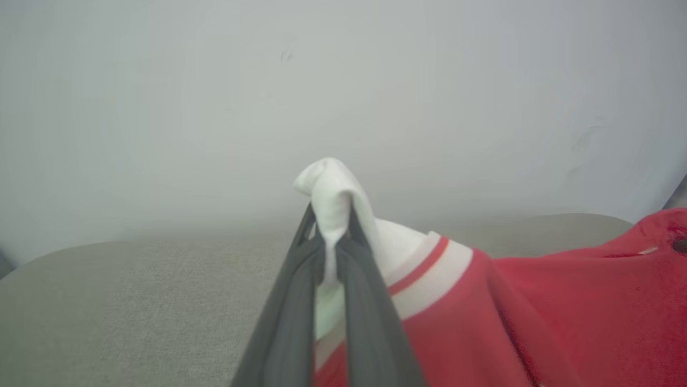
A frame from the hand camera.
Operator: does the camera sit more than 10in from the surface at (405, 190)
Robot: yes
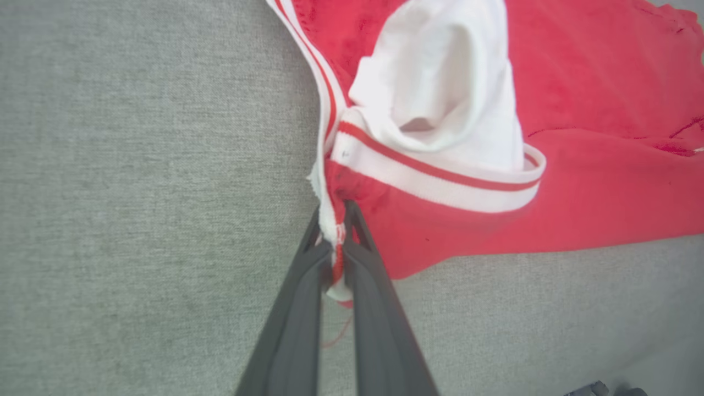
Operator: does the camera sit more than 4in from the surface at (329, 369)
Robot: yes
